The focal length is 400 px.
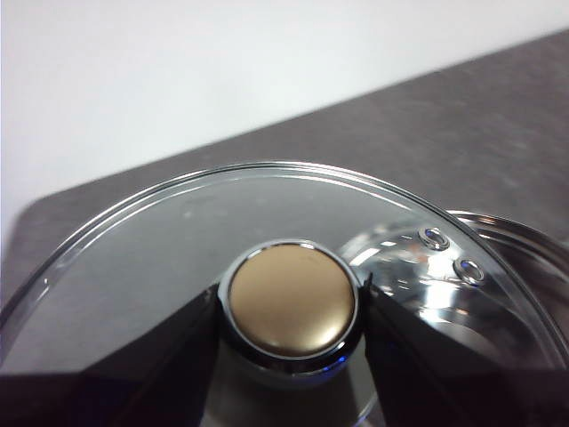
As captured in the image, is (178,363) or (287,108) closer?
(178,363)

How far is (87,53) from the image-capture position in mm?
592

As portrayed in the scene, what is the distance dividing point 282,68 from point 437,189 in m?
0.342

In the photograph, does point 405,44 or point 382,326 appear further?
point 405,44

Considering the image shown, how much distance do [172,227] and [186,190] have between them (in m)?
0.021

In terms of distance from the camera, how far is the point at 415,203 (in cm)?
19.4

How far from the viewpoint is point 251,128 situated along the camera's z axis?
0.775 m

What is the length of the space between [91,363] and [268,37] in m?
0.630

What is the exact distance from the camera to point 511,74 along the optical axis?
2.604ft

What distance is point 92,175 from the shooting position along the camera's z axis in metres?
0.742

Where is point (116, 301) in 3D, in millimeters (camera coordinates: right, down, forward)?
(-71, 36, 166)

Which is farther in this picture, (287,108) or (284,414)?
(287,108)

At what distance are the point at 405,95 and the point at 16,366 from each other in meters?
0.798

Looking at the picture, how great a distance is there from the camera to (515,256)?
0.370 m

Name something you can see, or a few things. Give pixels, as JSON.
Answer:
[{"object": "glass lid", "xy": [161, 241]}]

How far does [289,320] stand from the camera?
0.112 meters

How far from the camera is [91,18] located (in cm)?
55.9

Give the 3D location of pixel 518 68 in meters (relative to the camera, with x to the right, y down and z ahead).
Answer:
(0.450, -0.287, 0.802)
